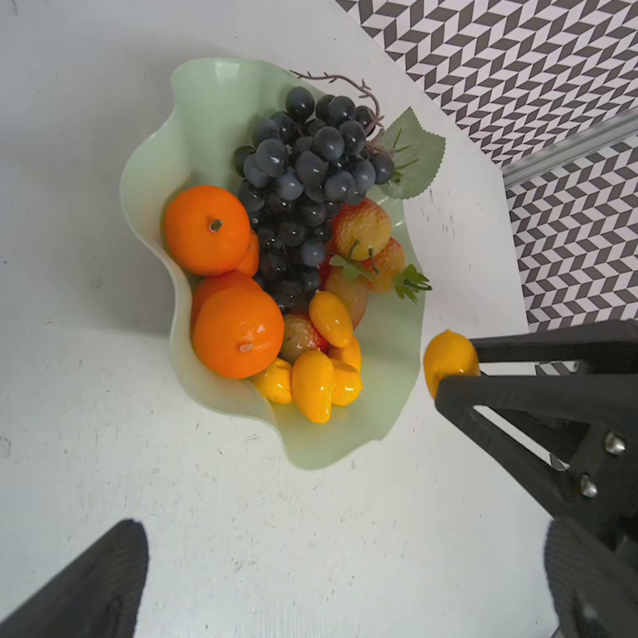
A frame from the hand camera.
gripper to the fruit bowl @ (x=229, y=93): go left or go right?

left

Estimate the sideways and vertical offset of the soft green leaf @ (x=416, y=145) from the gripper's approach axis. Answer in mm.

65 mm right / 47 mm up

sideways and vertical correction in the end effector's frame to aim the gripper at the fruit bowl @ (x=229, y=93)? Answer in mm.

52 mm left / 80 mm up

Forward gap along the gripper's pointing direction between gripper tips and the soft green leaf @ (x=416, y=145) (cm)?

approximately 23.2 cm

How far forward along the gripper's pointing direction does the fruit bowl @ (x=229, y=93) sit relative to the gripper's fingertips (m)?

approximately 0.190 m

